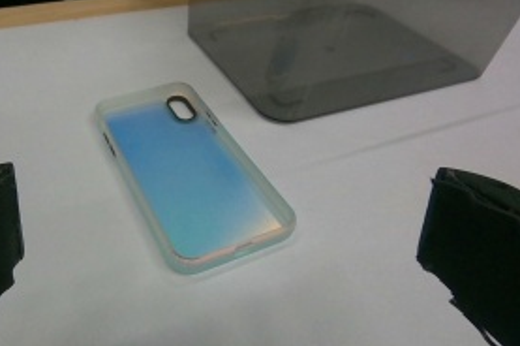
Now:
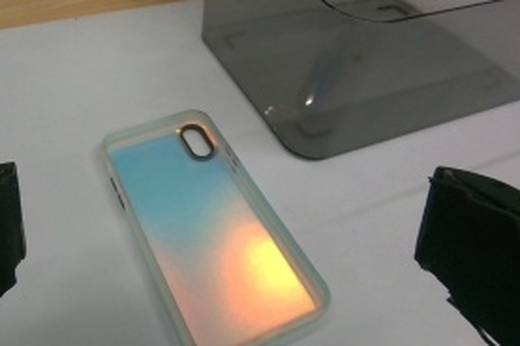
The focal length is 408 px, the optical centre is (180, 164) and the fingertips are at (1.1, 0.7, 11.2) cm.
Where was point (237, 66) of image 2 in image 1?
[219, 54]
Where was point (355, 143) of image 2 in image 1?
[324, 110]
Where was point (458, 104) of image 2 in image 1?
[415, 78]
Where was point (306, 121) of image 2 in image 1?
[280, 93]
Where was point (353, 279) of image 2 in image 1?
[318, 208]
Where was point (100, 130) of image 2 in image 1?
[95, 99]
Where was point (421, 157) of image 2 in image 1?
[384, 121]
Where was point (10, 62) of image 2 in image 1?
[16, 52]
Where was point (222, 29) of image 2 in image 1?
[206, 26]
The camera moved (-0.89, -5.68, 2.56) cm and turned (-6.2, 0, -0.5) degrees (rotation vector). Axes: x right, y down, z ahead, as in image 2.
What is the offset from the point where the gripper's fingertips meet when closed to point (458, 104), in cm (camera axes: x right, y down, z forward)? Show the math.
Same point in image 1: (415, 78)
Lens distortion: small
With the camera's turn undone = (415, 78) rotated by (6.2, 0, 0.5) degrees = (423, 33)
Shift in y = 33 - 104 = -71 px
Pixels from centre = 33 - 164 = -131 px
Depth = (focal length * move down - pixels from centre * move ahead) / shift = (408 * (-5.68) - (-131) * 2.56) / (-71) = (-2317.44 - (-335.36)) / (-71) = -1982.08 / (-71) = 27.9 cm
Right of the camera ~ 19.3 cm
Down from the camera ~ -4.2 cm
From the fingertips = (right, down, depth) - fingertips = (19.3, -4.2, 27.9) - (1.1, 0.7, 11.2) = (18.2, -4.9, 16.7) cm
Between the fingers? no
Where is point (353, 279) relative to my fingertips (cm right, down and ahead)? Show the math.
Same point in image 1: (318, 208)
Lens distortion: small
With the camera's turn undone = (318, 208) rotated by (6.2, 0, 0.5) degrees = (317, 165)
Shift in y = 165 - 279 = -114 px
Pixels from centre = 165 - 164 = 1 px
Depth = (focal length * move down - pixels from centre * move ahead) / shift = (408 * (-5.68) - 1 * 2.56) / (-114) = (-2317.44 - 2.56) / (-114) = -2320 / (-114) = 20.4 cm
Right of the camera = (x - centre x) * depth / focal length = (353 - 180) * 20.4 / 408 = 8.7 cm
Down from the camera = (y - centre y) * depth / focal length = (279 - 164) * 20.4 / 408 = 5.8 cm
From the fingertips = (right, down, depth) - fingertips = (8.7, 5.8, 20.4) - (1.1, 0.7, 11.2) = (7.6, 5.1, 9.2) cm
Between the fingers? no
